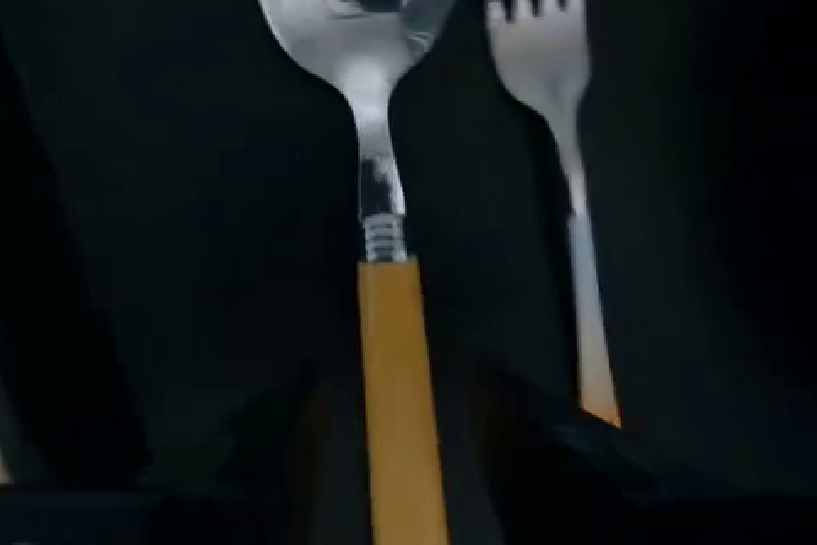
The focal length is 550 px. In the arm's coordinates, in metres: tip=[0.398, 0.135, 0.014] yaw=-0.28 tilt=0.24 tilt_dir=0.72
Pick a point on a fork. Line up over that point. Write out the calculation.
Fork: pixel (573, 238)
Where the gripper would land: (407, 389)
Offset right in the image: about 0.043 m
Offset up in the image: about 0.029 m
Image right, in the arm's axes = (cos(yaw), sin(yaw)) = (cos(-0.28), sin(-0.28)) = (0.961, -0.276)
Image up, in the arm's axes = (-sin(yaw), cos(yaw)) = (0.276, 0.961)
Move = offset right * image right + offset up * image up = 0.043 * (0.961, -0.276) + 0.029 * (0.276, 0.961) = (0.049, 0.016) m
Target = tip + move = (0.398, 0.135) + (0.049, 0.016) = (0.447, 0.151) m
Length of the move = sqrt(0.049^2 + 0.016^2) = 0.052 m
Already lined up (within 0.02 m)? 0.052 >= 0.02, so no
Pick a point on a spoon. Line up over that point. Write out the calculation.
Spoon: pixel (387, 238)
Where the gripper would land: (407, 389)
Offset right in the image: about -0.003 m
Offset up in the image: about 0.029 m
Image right, in the arm's axes = (cos(yaw), sin(yaw)) = (cos(-0.28), sin(-0.28)) = (0.961, -0.276)
Image up, in the arm's axes = (-sin(yaw), cos(yaw)) = (0.276, 0.961)
Move = offset right * image right + offset up * image up = -0.003 * (0.961, -0.276) + 0.029 * (0.276, 0.961) = (0.005, 0.029) m
Target = tip + move = (0.398, 0.135) + (0.005, 0.029) = (0.403, 0.164) m
Length of the move = sqrt(0.005^2 + 0.029^2) = 0.029 m
Already lined up (within 0.02 m)? 0.029 >= 0.02, so no
